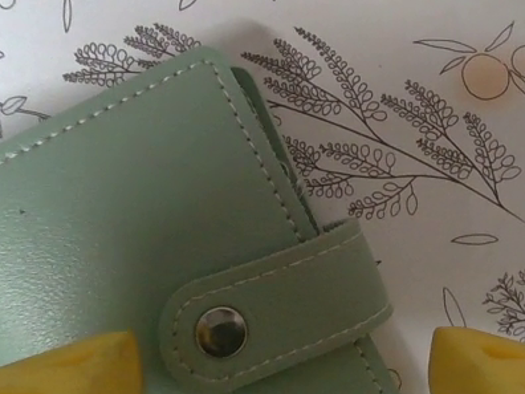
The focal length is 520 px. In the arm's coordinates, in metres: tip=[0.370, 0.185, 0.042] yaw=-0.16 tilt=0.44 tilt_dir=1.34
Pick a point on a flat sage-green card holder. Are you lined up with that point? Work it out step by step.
Flat sage-green card holder: at (78, 223)
Where the gripper would land: (285, 345)
Error right in the picture ≈ -0.039 m
Error up in the picture ≈ 0.024 m
Picture right, in the arm's axes = (cos(yaw), sin(yaw)) = (cos(-0.16), sin(-0.16)) = (0.987, -0.159)
Picture up, in the arm's axes = (-sin(yaw), cos(yaw)) = (0.159, 0.987)
Move = error right * picture right + error up * picture up = -0.039 * (0.987, -0.159) + 0.024 * (0.159, 0.987) = (-0.035, 0.030) m
Goal = tip + move = (0.370, 0.185) + (-0.035, 0.030) = (0.335, 0.215) m
Length of the move = sqrt((-0.035)^2 + 0.030^2) = 0.046 m
Lined up (within 0.02 m)? 0.046 >= 0.02, so no
